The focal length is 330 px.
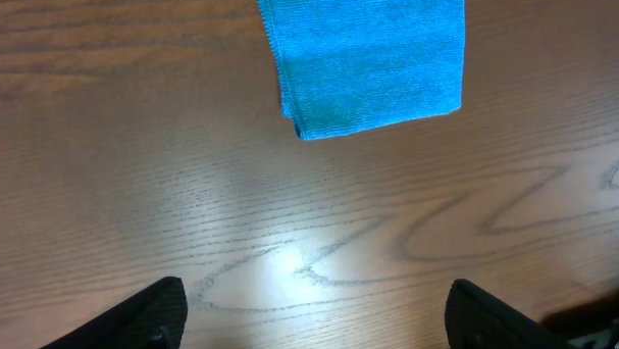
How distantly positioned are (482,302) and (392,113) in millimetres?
203

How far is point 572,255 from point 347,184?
0.945 feet

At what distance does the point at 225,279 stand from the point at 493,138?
29.1cm

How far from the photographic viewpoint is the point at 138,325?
0.07m

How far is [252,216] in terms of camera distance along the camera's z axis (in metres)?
0.30

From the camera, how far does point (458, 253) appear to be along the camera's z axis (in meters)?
0.35

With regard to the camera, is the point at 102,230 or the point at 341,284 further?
the point at 341,284

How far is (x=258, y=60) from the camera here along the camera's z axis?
0.867 ft

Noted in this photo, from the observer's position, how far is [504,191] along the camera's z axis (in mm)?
332

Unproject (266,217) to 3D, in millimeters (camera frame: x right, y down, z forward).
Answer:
(-40, 40, 308)

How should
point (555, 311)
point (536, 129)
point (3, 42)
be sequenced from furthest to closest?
point (555, 311), point (536, 129), point (3, 42)

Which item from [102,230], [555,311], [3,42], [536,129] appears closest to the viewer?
[3,42]

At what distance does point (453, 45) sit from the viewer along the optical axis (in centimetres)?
25.4

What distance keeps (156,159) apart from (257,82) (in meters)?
0.11

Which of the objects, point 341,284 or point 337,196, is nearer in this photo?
point 337,196

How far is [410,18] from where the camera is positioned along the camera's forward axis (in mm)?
249

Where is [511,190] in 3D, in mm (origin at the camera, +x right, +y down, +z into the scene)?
(206, 16, 334)

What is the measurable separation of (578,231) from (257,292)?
0.36 m

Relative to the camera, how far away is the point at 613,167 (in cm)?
34.3

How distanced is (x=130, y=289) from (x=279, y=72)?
0.800ft

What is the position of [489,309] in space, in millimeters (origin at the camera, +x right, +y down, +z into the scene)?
(40, 30, 72)

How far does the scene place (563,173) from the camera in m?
0.34

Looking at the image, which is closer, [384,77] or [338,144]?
[384,77]
